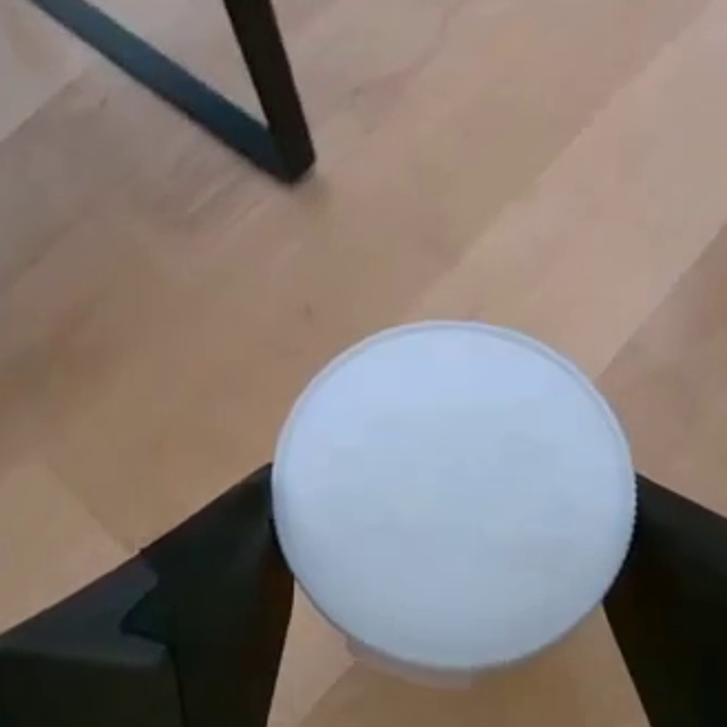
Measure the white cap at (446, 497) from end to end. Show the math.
Physical span ≈ 4.4 cm
Opposite edges: (275, 497), (633, 497)
Span in the image = 633 − 275 = 358 px
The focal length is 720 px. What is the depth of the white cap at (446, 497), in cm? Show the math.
Depth = focal length × physical span ÷ span in the image = 720 × 4.4 ÷ 358 = 8.8 cm
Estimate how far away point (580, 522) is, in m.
0.09
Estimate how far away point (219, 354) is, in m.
0.18
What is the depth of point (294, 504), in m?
0.09
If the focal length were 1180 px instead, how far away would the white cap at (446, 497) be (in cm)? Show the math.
Depth = focal length × physical span ÷ span in the image = 1180 × 4.4 ÷ 358 = 14.5 cm
